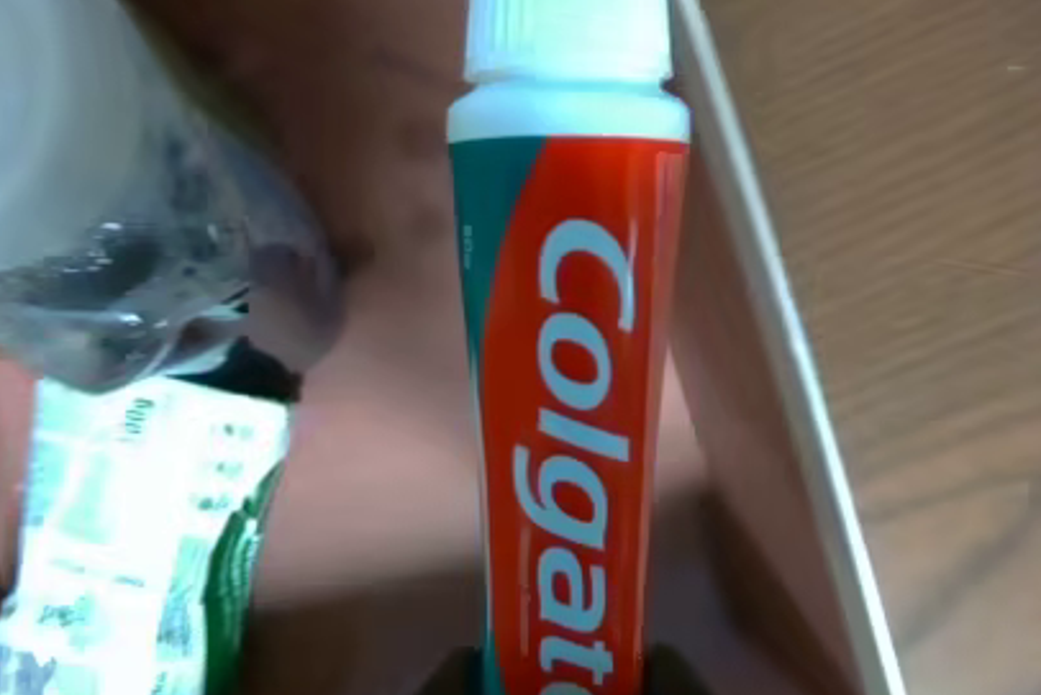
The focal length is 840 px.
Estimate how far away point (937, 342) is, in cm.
22.9
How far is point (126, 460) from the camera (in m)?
0.182
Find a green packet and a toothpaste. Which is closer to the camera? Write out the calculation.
Green packet: pixel (111, 642), depth ≈ 18.5 cm
Toothpaste: pixel (567, 124), depth ≈ 6.3 cm
Comparison: 6.3 < 18.5
Closer: toothpaste
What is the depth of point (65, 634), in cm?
18.4
